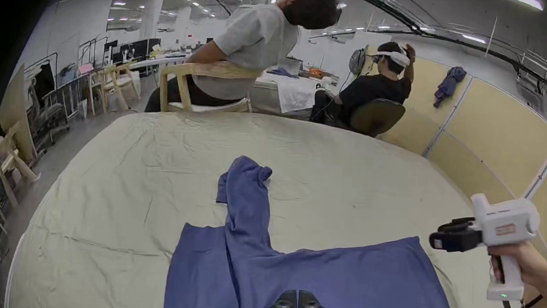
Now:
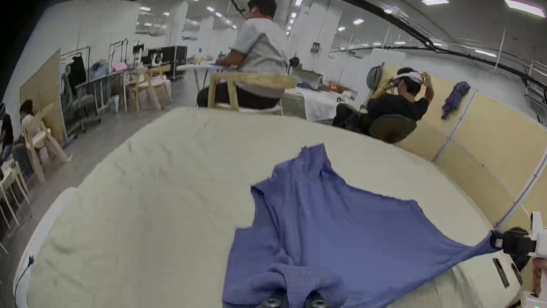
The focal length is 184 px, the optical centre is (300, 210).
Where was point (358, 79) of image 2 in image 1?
[341, 63]
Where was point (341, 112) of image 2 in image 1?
[320, 100]
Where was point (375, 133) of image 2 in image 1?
[357, 123]
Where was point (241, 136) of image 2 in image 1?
[172, 156]
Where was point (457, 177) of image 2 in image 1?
[452, 172]
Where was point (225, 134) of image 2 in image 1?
[154, 155]
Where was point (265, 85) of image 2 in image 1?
[219, 76]
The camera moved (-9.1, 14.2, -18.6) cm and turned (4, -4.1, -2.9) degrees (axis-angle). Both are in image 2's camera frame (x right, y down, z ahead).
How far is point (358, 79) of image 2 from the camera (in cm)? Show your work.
In image 1: (341, 63)
Lens distortion: too large to triangulate
Depth by eye ≈ 577.8 cm
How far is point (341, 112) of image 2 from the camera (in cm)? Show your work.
In image 1: (320, 100)
Lens distortion: too large to triangulate
Depth by eye ≈ 173.7 cm
